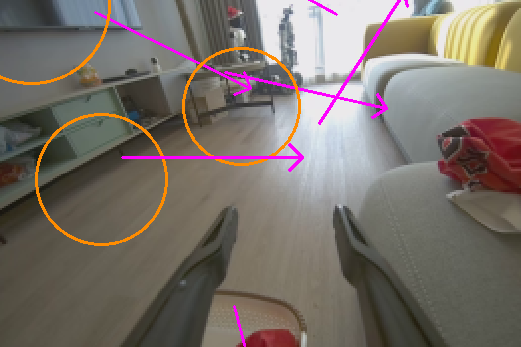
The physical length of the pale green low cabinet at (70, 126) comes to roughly 351 millimeters.
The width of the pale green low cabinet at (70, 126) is 149 millimeters.
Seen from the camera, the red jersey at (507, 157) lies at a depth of 276 millimeters.
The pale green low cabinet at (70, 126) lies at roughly 1367 millimeters from the camera.
